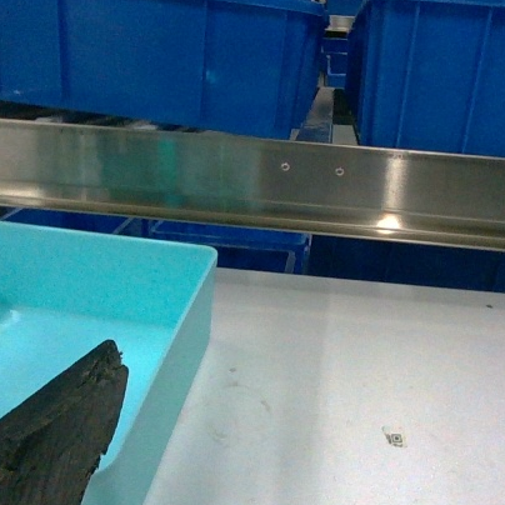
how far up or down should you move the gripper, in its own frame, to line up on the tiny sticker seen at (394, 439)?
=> Down: 27.9 cm.
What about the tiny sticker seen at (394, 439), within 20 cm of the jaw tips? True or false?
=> False.
